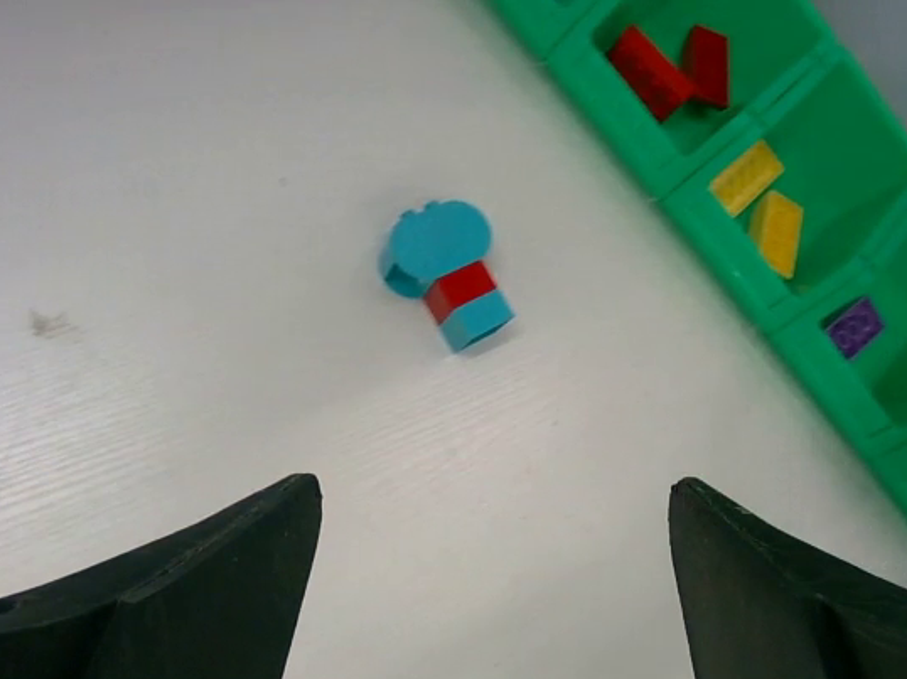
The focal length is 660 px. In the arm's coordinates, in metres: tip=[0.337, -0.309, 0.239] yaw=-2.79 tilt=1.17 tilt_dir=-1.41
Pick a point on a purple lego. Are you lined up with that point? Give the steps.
Purple lego: at (860, 324)
Spot straight below the gripper: (336, 541)
Offset right in the image ≈ 0.374 m
Offset up in the image ≈ 0.171 m
Image right, in the arm's axes = (cos(yaw), sin(yaw)) = (cos(-2.79), sin(-2.79)) = (-0.939, -0.344)
Image up, in the arm's axes = (-sin(yaw), cos(yaw)) = (0.344, -0.939)
Move = offset right * image right + offset up * image up = 0.374 * (-0.939, -0.344) + 0.171 * (0.344, -0.939) = (-0.292, -0.289) m
Goal = tip + move = (0.337, -0.309) + (-0.292, -0.289) = (0.045, -0.598) m
Length of the move = sqrt((-0.292)^2 + (-0.289)^2) = 0.411 m
Lined up (within 0.02 m)? 0.411 >= 0.02, so no
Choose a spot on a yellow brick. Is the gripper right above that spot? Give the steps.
Yellow brick: at (744, 181)
Spot straight below the gripper: (336, 541)
Offset right in the image ≈ 0.277 m
Offset up in the image ≈ 0.272 m
Image right, in the arm's axes = (cos(yaw), sin(yaw)) = (cos(-2.79), sin(-2.79)) = (-0.939, -0.344)
Image up, in the arm's axes = (-sin(yaw), cos(yaw)) = (0.344, -0.939)
Move = offset right * image right + offset up * image up = 0.277 * (-0.939, -0.344) + 0.272 * (0.344, -0.939) = (-0.167, -0.351) m
Goal = tip + move = (0.337, -0.309) + (-0.167, -0.351) = (0.170, -0.660) m
Length of the move = sqrt((-0.167)^2 + (-0.351)^2) = 0.389 m
Lined up (within 0.02 m)? 0.389 >= 0.02, so no
